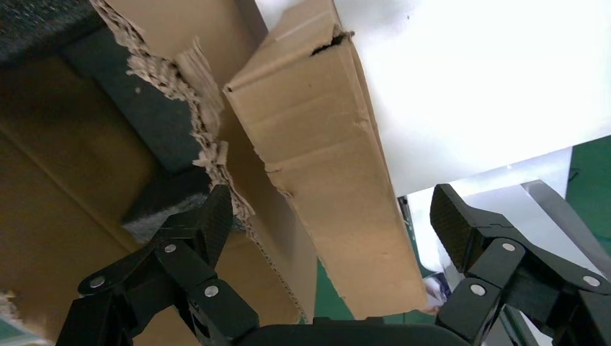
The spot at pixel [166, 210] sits 41 centimeters from the camera.
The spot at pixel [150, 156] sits 50 centimeters from the camera.
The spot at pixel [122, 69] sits 42 centimeters from the camera.
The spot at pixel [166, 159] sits 50 centimeters from the camera.
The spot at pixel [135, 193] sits 48 centimeters from the camera.
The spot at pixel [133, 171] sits 48 centimeters from the camera.
